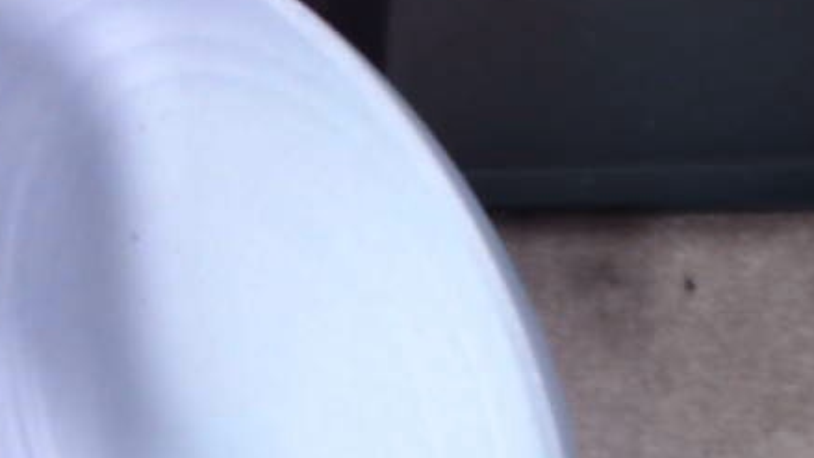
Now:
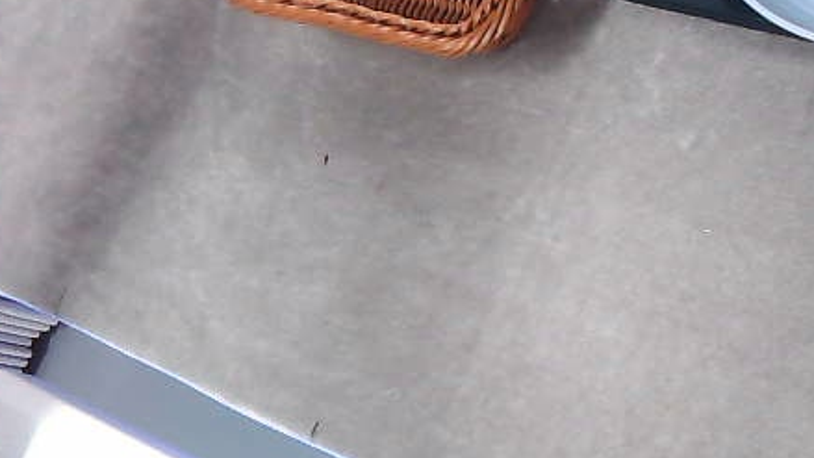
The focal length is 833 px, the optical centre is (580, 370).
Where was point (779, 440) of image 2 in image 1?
out of view
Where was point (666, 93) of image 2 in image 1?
hidden
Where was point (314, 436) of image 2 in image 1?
out of view
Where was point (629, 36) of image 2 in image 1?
hidden
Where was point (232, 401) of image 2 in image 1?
out of view
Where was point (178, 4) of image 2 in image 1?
out of view
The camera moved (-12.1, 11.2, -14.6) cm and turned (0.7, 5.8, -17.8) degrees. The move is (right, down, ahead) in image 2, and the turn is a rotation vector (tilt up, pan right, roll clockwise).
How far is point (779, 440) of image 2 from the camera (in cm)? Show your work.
In image 1: out of view, so can't triangulate
Estimated depth: about 37.3 cm
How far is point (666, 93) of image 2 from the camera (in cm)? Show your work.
In image 1: hidden, so can't triangulate
Estimated depth: about 42.1 cm
